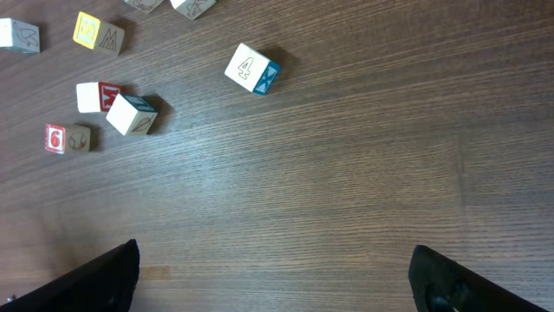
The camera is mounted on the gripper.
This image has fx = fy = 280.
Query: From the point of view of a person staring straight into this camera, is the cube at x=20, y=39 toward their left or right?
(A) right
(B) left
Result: (A)
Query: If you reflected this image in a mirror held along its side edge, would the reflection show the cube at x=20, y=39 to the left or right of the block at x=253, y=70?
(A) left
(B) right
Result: (B)
